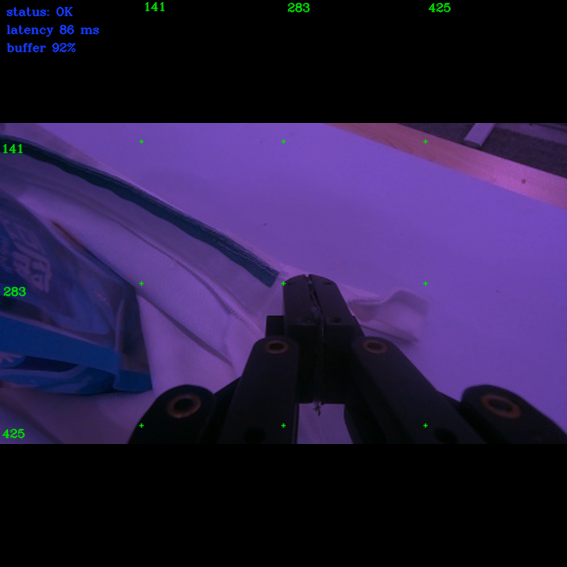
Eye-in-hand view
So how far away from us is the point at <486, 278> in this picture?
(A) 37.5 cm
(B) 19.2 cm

B

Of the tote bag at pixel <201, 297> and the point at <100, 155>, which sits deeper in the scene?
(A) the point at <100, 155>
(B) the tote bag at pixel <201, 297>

A

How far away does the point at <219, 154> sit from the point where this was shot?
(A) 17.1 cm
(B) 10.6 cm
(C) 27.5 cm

C

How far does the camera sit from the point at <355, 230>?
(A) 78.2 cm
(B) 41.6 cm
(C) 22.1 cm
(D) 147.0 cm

C

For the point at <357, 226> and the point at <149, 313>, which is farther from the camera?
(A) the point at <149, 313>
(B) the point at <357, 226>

B

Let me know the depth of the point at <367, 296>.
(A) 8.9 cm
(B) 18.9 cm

B

